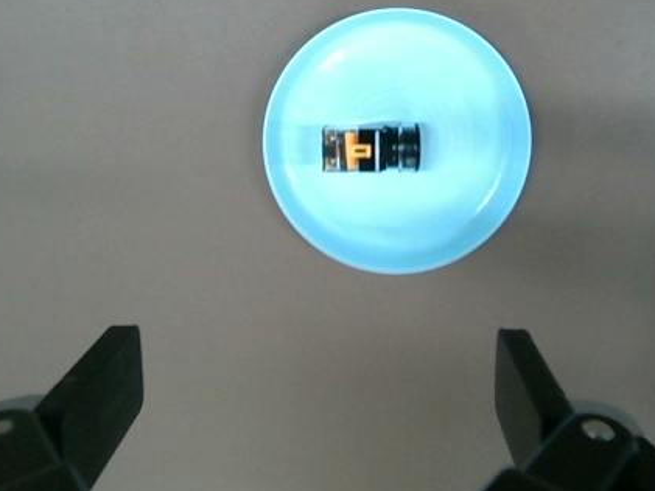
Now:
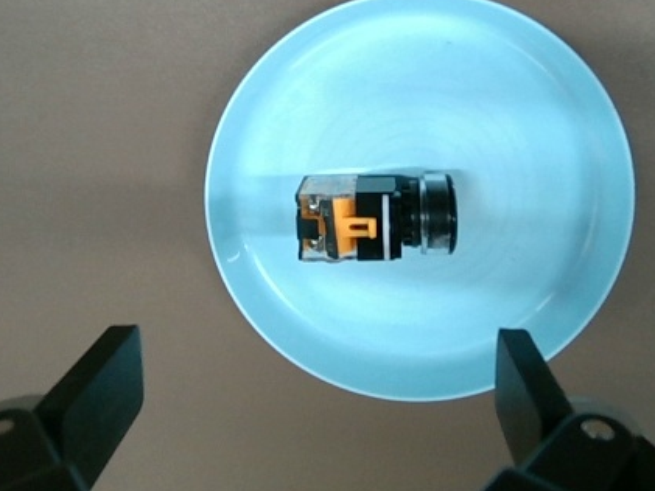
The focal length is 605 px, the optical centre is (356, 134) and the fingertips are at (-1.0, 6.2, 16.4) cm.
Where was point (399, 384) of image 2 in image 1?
[381, 260]
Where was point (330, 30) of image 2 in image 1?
[345, 31]
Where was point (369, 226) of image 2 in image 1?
[367, 150]
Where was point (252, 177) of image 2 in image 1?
[293, 126]
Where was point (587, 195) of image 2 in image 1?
[504, 140]
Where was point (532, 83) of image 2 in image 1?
[471, 69]
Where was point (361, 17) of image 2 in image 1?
[365, 24]
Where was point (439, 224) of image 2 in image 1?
[409, 152]
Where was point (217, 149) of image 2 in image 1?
[272, 105]
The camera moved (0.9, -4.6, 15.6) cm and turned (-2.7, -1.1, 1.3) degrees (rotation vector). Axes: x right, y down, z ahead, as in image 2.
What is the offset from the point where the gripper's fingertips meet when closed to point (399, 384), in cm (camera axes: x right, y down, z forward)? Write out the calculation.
Same point in image 1: (381, 260)
Lens distortion: small
With the camera's turn undone = (381, 260) rotated by (2.7, 1.1, -1.3) degrees = (395, 230)
Disparity in y = 230 - 384 = -154 px
Pixels from centre = 230 - 134 = 96 px
Depth = (focal length * move down - pixels from centre * move ahead) / disparity = (605 * (-4.6) - 96 * 15.6) / (-154) = (-2783 - 1497.6) / (-154) = -4280.6 / (-154) = 27.8 cm
Right of the camera = (x - centre x) * depth / focal length = (399 - 356) * 27.8 / 605 = 2.0 cm
Down from the camera = (y - centre y) * depth / focal length = (384 - 134) * 27.8 / 605 = 11.5 cm
From the fingertips = (right, down, depth) - fingertips = (2.0, 11.5, 27.8) - (-1.0, 6.2, 16.4) = (3.0, 5.3, 11.4) cm
Would closing now pinch that exact spot? no
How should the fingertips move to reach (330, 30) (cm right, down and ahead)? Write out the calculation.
Same point in image 1: (345, 31)
Lens distortion: small
With the camera's turn undone = (345, 31) rotated by (2.7, 1.1, -1.3) degrees = (354, 2)
Disparity in y = 2 - 30 = -28 px
Pixels from centre = 2 - 134 = -132 px
Depth = (focal length * move down - pixels from centre * move ahead) / disparity = (605 * (-4.6) - (-132) * 15.6) / (-28) = (-2783 - (-2059.2)) / (-28) = -723.8 / (-28) = 25.8 cm
Right of the camera = (x - centre x) * depth / focal length = (330 - 356) * 25.8 / 605 = -1.1 cm
Down from the camera = (y - centre y) * depth / focal length = (30 - 134) * 25.8 / 605 = -4.4 cm
From the fingertips = (right, down, depth) - fingertips = (-1.1, -4.4, 25.8) - (-1.0, 6.2, 16.4) = (-0.1, -10.6, 9.4) cm
Would closing now pinch that exact spot? no
